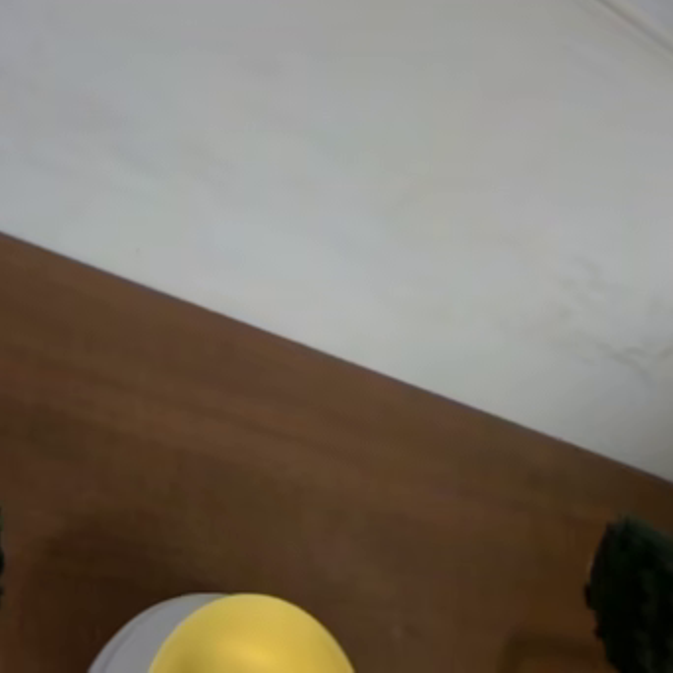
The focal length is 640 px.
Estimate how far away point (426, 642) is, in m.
0.469
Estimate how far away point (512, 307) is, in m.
0.581
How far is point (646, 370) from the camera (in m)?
0.644
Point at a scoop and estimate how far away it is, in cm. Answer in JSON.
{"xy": [248, 638], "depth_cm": 34.2}
